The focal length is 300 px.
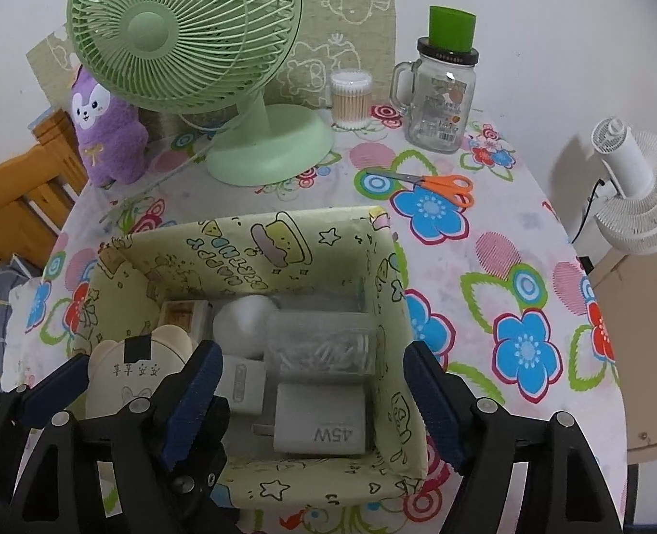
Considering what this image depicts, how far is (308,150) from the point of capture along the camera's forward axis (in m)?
0.339

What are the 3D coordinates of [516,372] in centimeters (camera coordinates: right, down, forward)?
(15.7, 8.7, 20.0)

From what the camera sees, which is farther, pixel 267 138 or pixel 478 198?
pixel 267 138

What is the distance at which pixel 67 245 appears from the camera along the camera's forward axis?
12.16 inches

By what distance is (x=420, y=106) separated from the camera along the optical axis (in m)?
0.305

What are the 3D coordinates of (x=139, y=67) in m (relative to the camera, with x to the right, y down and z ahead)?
(-0.147, -0.160, 0.160)

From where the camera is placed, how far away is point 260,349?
0.655 feet

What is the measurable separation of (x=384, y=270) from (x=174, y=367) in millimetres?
112

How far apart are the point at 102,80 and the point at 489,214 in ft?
1.395

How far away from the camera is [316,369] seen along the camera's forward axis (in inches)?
5.79

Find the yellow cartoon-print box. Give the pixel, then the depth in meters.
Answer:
(382,285), 0.152 meters

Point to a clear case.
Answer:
(322,345)

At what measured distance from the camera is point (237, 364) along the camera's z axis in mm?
187

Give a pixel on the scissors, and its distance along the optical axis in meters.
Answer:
(435, 182), 0.315 meters

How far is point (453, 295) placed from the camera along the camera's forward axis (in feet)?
0.793

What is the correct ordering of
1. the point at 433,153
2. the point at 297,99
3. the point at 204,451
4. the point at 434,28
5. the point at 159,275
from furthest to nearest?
1. the point at 297,99
2. the point at 433,153
3. the point at 434,28
4. the point at 159,275
5. the point at 204,451

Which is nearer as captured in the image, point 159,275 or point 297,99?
point 159,275

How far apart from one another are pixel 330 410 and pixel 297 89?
1.415 ft

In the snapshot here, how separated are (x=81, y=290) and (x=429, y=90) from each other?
0.474m

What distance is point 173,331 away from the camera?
11.9 cm
